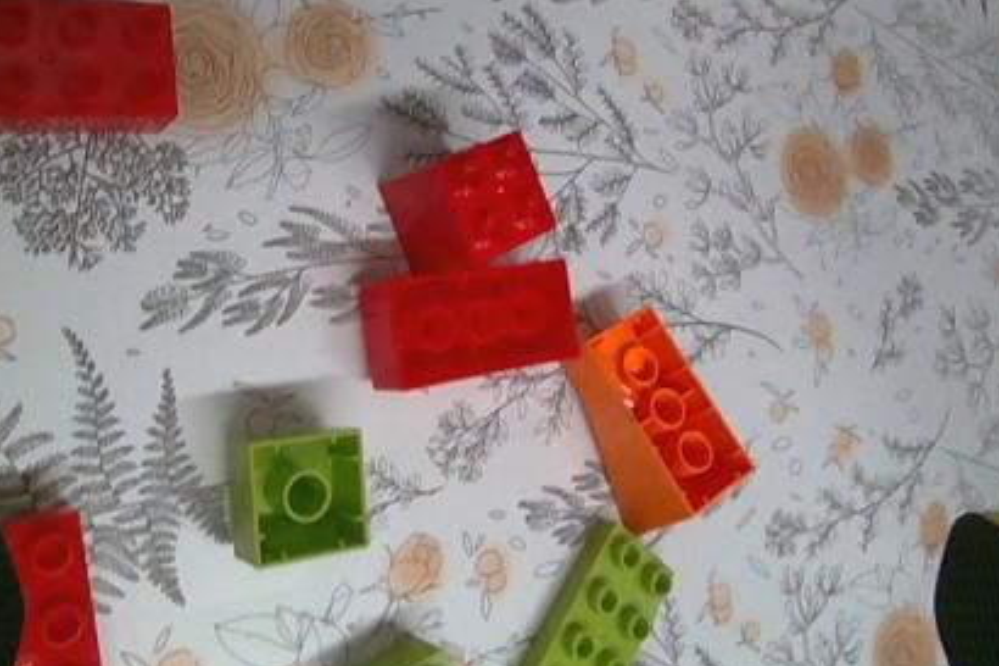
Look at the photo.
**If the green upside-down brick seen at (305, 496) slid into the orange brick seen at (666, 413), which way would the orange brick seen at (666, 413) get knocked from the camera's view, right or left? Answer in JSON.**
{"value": "right"}

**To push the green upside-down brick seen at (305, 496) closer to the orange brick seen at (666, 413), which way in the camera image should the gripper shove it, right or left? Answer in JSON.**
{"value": "right"}

